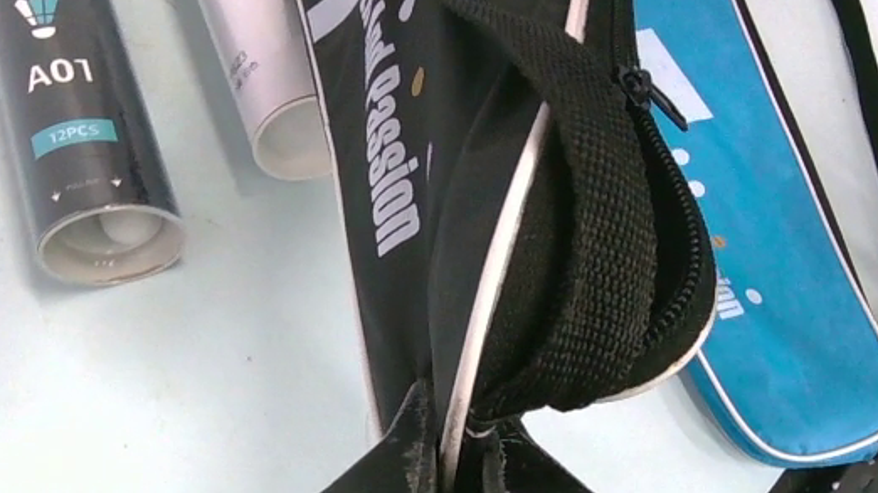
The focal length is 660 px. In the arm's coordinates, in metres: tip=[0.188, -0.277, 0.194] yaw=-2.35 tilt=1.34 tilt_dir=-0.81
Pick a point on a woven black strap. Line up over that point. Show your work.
Woven black strap: at (591, 350)
Spot straight below the gripper: (463, 404)
Gap right in the picture ≈ 0.020 m
Gap up in the picture ≈ -0.002 m
Picture right, in the arm's axes = (cos(yaw), sin(yaw)) = (cos(-2.35), sin(-2.35)) = (-0.703, -0.711)
Picture up, in the arm's axes = (-sin(yaw), cos(yaw)) = (0.711, -0.703)
Move = gap right × picture right + gap up × picture up = 0.020 × (-0.703, -0.711) + (-0.002) × (0.711, -0.703) = (-0.015, -0.013) m
Goal = tip + move = (0.188, -0.277) + (-0.015, -0.013) = (0.173, -0.290) m
Distance to move = √((-0.015)² + (-0.013)²) = 0.01985 m
Lined up before the move (within 0.02 m)? 0.01985 < 0.02, so yes
